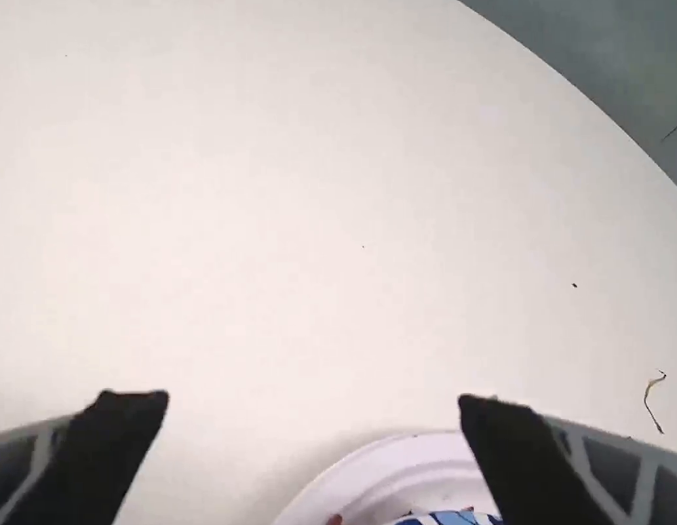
[INFO] distance camera to the spot at x=188, y=181: 333 millimeters
[INFO] distance camera to the spot at x=407, y=230: 399 millimeters
[INFO] distance camera to the spot at x=216, y=331: 287 millimeters
[INFO] distance camera to the spot at x=16, y=118: 302 millimeters
[INFO] distance camera to the spot at x=246, y=34: 446 millimeters
